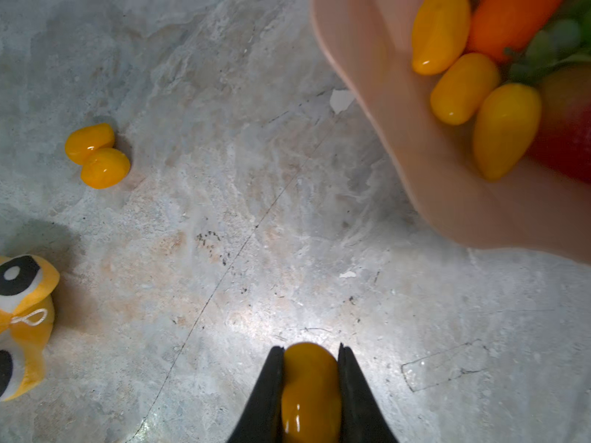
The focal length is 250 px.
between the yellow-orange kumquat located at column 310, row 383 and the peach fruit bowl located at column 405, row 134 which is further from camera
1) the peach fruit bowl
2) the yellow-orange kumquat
1
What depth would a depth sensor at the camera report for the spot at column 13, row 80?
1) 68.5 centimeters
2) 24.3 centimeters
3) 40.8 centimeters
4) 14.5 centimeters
2
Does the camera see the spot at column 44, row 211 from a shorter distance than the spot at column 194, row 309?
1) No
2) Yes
1
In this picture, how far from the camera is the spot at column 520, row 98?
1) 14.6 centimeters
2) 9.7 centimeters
2
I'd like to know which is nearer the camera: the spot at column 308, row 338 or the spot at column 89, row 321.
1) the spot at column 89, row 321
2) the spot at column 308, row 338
2
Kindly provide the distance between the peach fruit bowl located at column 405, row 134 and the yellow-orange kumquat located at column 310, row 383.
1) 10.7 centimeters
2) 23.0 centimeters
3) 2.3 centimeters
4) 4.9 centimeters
1
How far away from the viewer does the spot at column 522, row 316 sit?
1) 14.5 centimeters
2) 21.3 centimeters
1
